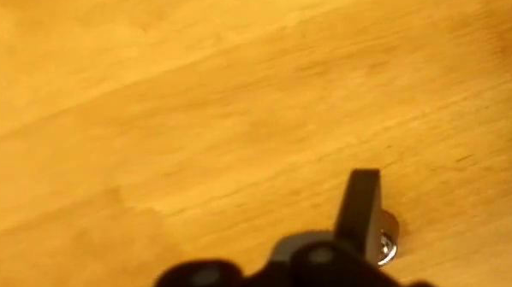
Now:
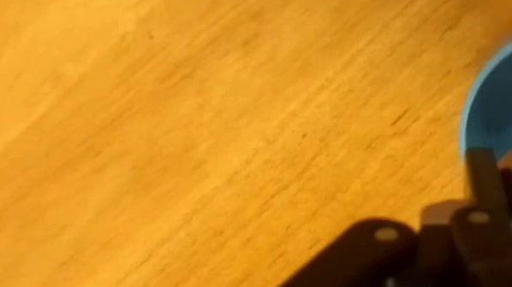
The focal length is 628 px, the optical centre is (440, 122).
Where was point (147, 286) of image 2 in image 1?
[224, 212]
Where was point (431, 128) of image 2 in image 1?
[482, 173]
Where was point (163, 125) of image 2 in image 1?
[286, 101]
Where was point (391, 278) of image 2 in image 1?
on the gripper
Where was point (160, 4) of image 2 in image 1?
[321, 16]
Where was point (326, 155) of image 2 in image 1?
[398, 166]
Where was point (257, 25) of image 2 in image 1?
[387, 57]
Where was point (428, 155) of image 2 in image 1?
[472, 191]
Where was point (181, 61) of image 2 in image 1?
[319, 62]
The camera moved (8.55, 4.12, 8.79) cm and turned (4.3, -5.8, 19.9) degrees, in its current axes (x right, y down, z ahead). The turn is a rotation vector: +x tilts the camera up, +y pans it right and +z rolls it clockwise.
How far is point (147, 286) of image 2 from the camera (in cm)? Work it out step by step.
In image 1: (224, 212)
Lens distortion: small
Corrected for the turn = (224, 212) rotated by (-4.3, 5.8, -19.9) degrees = (339, 314)
Parallax in x = 339 − 147 = 192 px
Pixels from centre = 339 − 440 = -101 px
Depth = (focal length × move right − pixels from centre × move ahead) ÷ parallax = (628 × 8.55 − (-101) × 8.79) ÷ 192 = (5369.4 − (-887.79)) ÷ 192 = 6257.19 ÷ 192 = 32.6 cm
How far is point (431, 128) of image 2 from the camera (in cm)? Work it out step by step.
In image 1: (482, 173)
Lens distortion: small
Corrected for the turn = (482, 173) rotated by (-4.3, 5.8, -19.9) degrees = (569, 192)
Parallax in x = 569 − 431 = 138 px
Pixels from centre = 569 − 440 = 129 px
Depth = (focal length × move right − pixels from centre × move ahead) ÷ parallax = (628 × 8.55 − 129 × 8.79) ÷ 138 = (5369.4 − 1133.91) ÷ 138 = 4235.49 ÷ 138 = 30.7 cm
